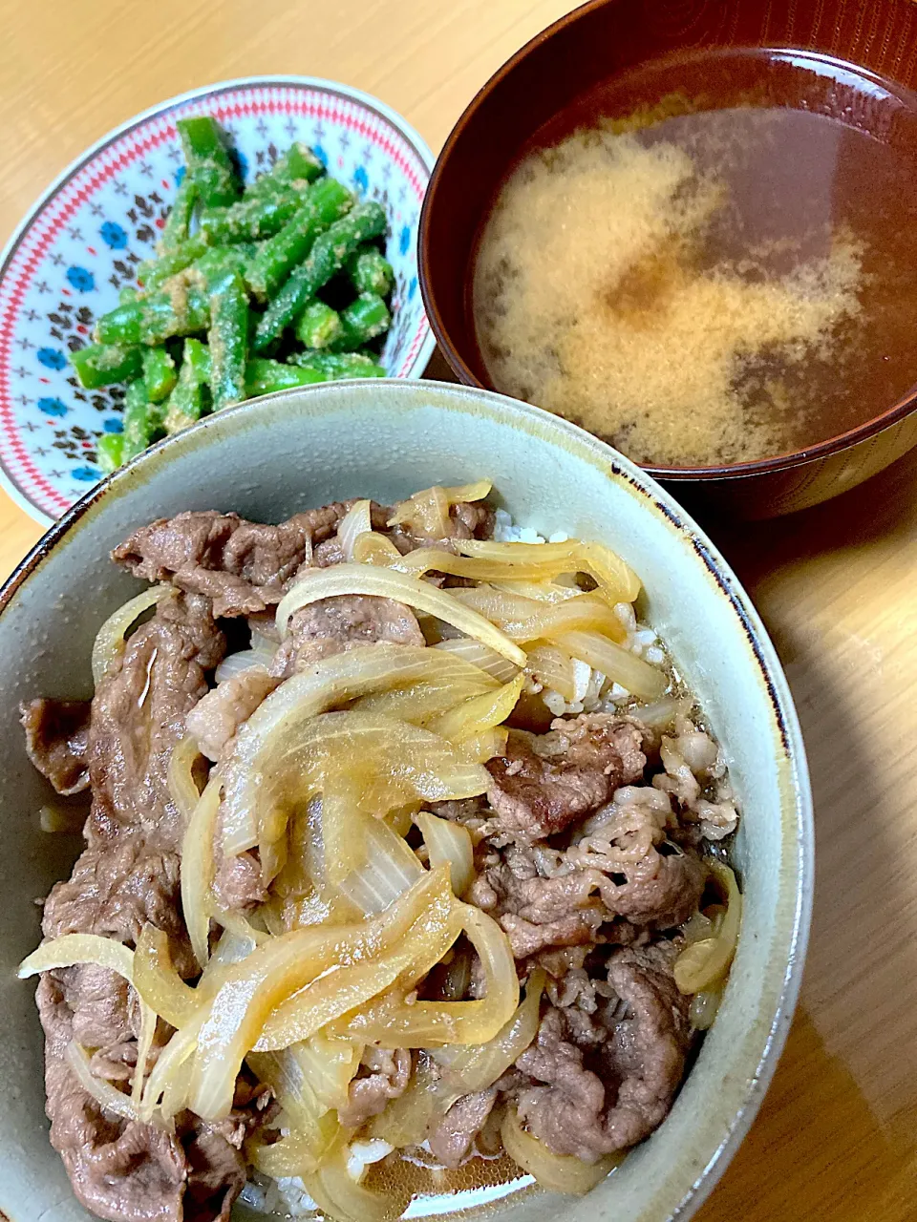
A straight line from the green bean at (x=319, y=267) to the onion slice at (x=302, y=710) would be 139 mm long.
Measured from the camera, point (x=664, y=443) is 272 mm away.
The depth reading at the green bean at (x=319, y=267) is 329 mm.
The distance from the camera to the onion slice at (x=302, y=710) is 233 mm.
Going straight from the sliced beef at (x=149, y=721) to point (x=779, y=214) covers 166 mm.
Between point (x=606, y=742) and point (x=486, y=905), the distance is 36 mm.
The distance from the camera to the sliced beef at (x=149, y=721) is 255 mm.
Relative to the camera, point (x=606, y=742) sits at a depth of 240 mm.
